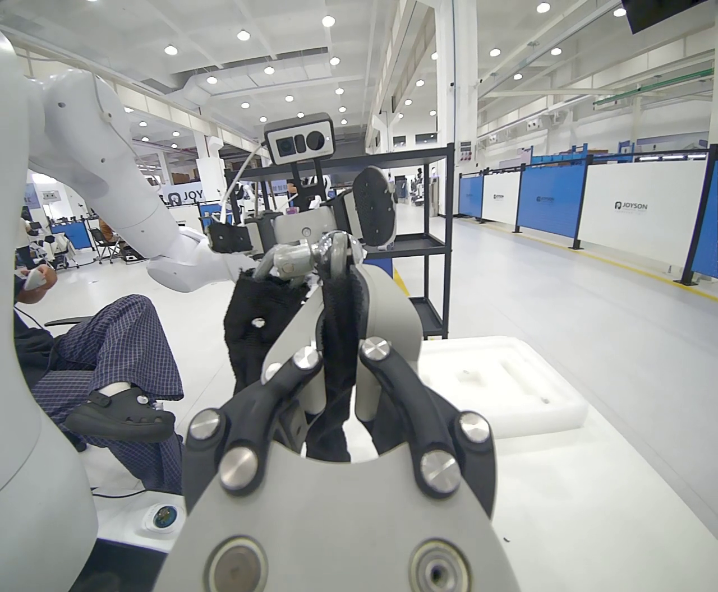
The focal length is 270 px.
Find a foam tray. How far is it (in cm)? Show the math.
Position in the image: (505, 375)
Edges: (445, 340), (563, 430)
Size in pixels = √((563 - 445)² + (430 - 340)²) = 148 px
Real size ≈ 25.0 cm
Distance from the camera = focal length × real size / size in pixels = 270 × 25.0 / 148 = 45.6 cm
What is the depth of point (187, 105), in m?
5.121
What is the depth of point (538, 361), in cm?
49.7
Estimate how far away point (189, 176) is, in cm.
523.1
